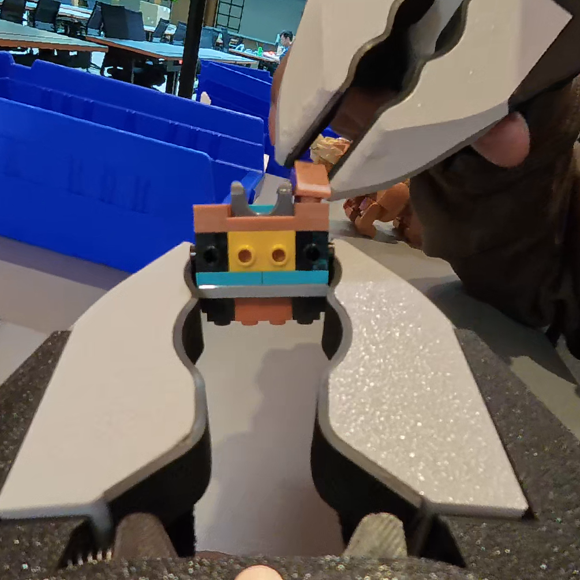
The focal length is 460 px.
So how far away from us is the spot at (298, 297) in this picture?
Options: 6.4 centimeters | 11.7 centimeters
11.7 centimeters
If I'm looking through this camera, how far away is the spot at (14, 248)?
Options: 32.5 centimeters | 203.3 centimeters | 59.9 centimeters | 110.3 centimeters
32.5 centimeters
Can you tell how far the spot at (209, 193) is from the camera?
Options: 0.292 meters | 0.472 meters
0.292 meters
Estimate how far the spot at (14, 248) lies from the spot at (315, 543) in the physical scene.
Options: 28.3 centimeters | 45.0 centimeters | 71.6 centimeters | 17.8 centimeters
28.3 centimeters
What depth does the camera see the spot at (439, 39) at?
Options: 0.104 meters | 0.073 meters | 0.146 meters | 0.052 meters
0.146 meters
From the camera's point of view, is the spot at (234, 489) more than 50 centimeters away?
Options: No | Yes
No
